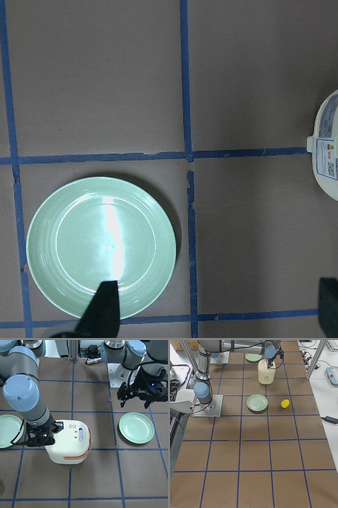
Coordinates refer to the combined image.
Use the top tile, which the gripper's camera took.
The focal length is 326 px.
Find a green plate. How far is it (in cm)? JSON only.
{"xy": [101, 247], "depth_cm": 46.7}
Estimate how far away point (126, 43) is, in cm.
44.3
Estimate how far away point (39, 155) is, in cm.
45.5
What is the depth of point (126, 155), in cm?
45.8
